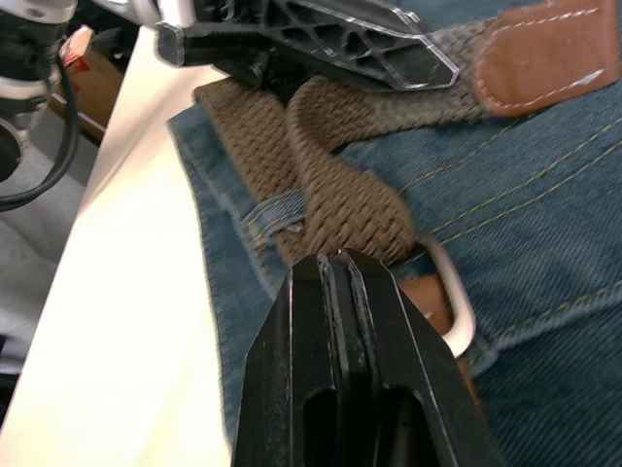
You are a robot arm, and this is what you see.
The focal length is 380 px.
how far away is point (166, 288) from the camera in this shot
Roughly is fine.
19 centimeters
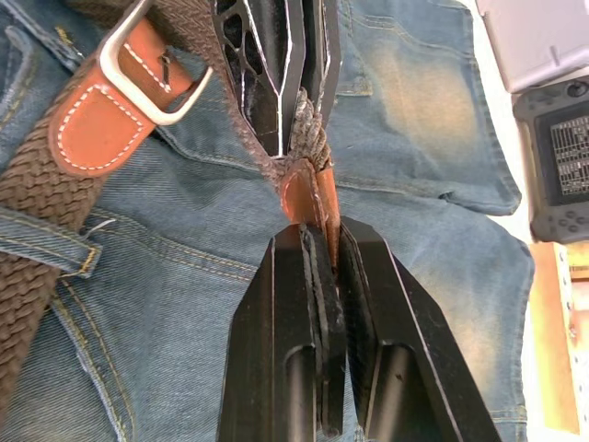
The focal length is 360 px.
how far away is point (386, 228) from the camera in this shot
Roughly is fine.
27 centimeters
